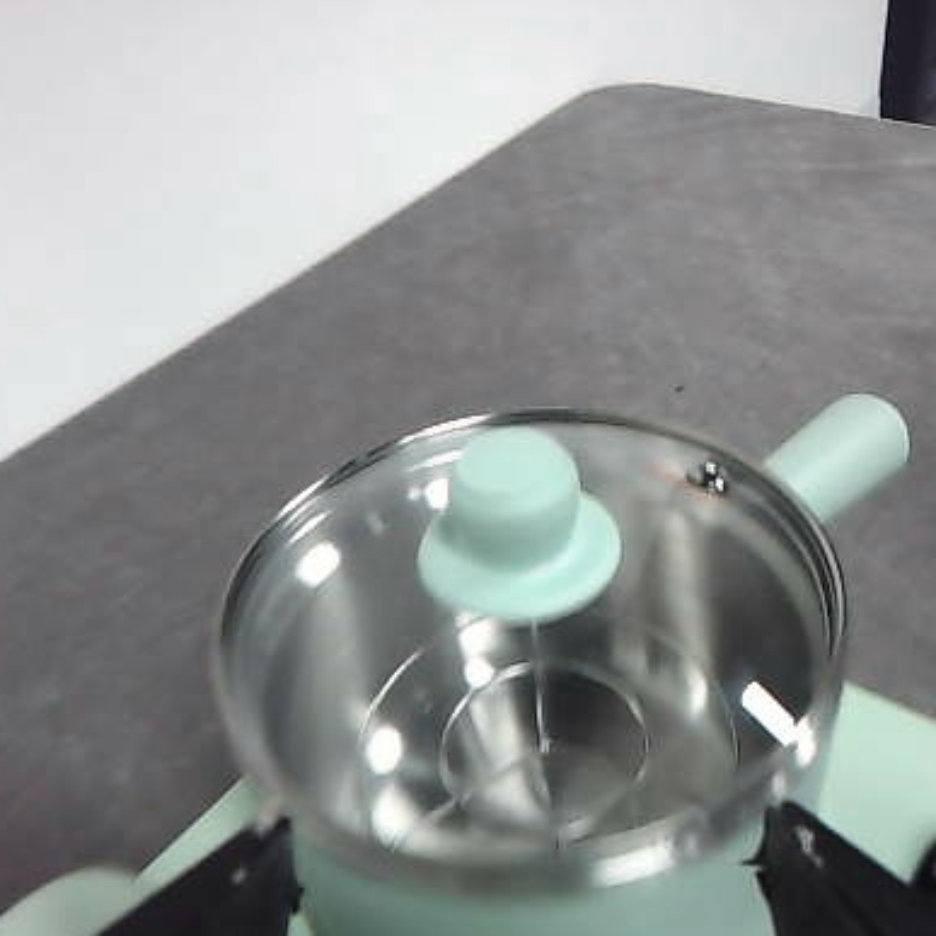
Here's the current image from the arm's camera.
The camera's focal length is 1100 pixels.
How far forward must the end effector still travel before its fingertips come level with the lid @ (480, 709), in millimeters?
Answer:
203 millimeters
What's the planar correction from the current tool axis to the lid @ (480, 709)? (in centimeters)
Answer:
Left: 1.6 centimeters, down: 8.8 centimeters
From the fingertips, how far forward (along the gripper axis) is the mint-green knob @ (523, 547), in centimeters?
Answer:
13.2 centimeters
